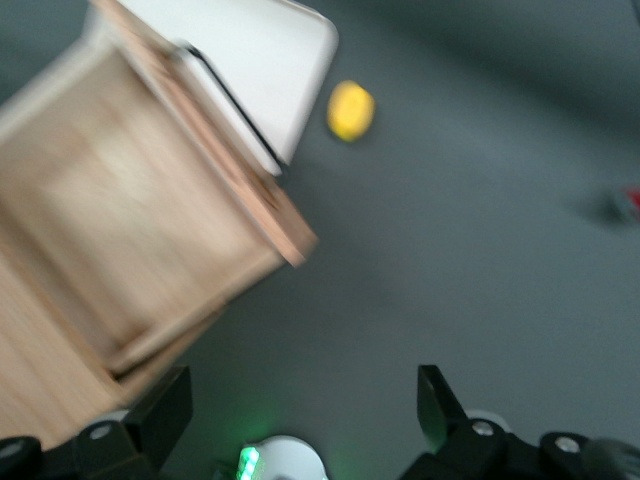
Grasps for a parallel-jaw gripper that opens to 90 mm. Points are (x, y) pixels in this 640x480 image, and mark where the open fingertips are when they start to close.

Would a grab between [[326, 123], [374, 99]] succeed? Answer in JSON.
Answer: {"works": true}

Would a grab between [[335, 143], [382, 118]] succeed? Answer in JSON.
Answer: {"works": false, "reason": "slips"}

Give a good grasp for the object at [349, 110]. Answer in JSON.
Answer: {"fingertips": [[328, 106], [372, 122]]}

